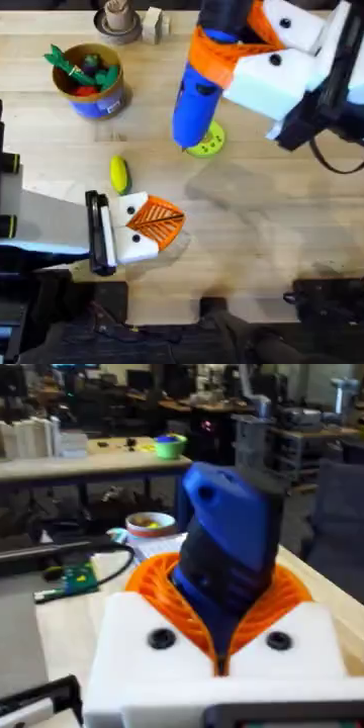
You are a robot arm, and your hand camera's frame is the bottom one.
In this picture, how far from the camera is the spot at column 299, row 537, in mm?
The estimated depth of the spot at column 299, row 537 from the camera is 3062mm.
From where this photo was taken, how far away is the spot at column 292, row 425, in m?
The spot at column 292, row 425 appears at a camera distance of 4.233m.
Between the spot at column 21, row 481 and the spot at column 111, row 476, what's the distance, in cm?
The distance of the spot at column 21, row 481 from the spot at column 111, row 476 is about 46.2cm.
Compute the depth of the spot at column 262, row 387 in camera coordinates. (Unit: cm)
In camera coordinates, the spot at column 262, row 387 has a depth of 428.8cm.
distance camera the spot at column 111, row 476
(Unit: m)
The spot at column 111, row 476 appears at a camera distance of 2.120m.
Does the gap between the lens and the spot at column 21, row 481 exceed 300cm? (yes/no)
no
